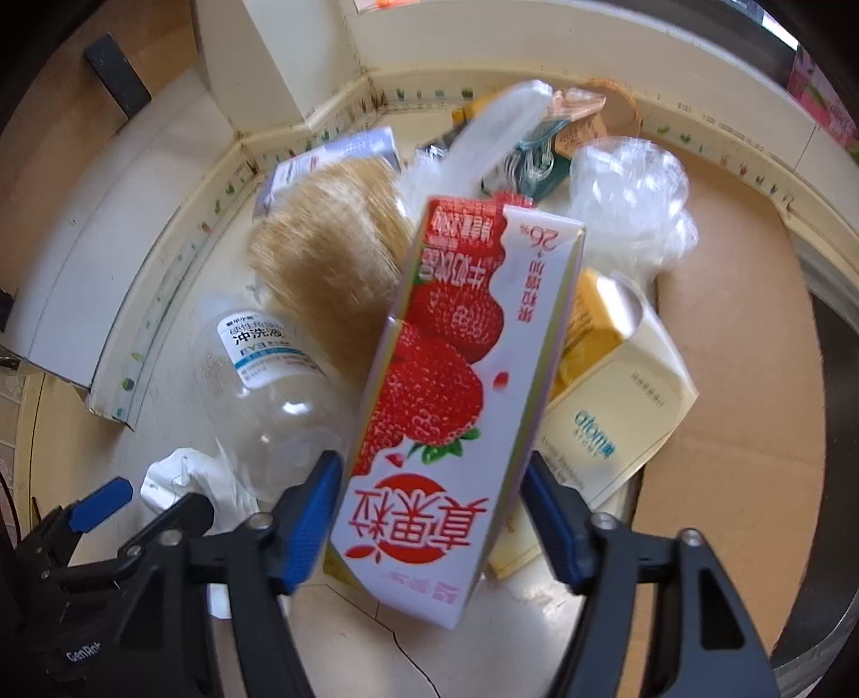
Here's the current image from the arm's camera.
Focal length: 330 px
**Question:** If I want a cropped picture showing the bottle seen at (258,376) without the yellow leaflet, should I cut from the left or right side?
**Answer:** right

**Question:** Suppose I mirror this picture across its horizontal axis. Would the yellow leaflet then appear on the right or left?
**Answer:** right

